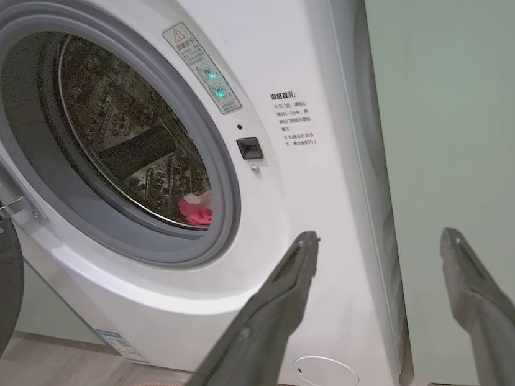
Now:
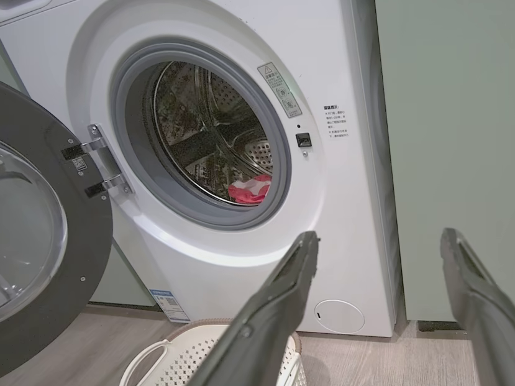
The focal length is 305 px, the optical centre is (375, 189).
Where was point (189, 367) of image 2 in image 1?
out of view
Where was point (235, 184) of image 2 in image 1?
[187, 199]
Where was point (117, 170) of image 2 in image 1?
[18, 190]
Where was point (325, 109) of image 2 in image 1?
[273, 99]
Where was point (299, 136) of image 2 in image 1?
[242, 142]
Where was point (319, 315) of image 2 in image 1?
[300, 370]
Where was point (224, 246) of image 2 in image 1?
[170, 286]
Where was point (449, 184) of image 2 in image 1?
[481, 217]
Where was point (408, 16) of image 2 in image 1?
out of view
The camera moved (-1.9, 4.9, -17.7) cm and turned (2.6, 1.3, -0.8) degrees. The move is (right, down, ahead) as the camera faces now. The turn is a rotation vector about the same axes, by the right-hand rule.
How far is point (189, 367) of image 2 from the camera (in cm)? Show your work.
Same point in image 1: out of view, so can't triangulate
Depth ≈ 61.3 cm
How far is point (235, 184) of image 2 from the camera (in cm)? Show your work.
Same point in image 1: (187, 199)
Lens distortion: small
Without the rotation = (187, 199) rotated by (-2.6, -1.3, 0.8) degrees = (177, 210)
Disparity in x = 177 − 235 = -58 px
Pixels from centre = 177 − 375 = -198 px
Depth = (focal length × move right − pixels from centre × move ahead) / disparity = (305 × (-1.9) − (-198) × (-17.7)) / (-58) = (-579.5 − 3504.6) / (-58) = -4084.1 / (-58) = 70.4 cm
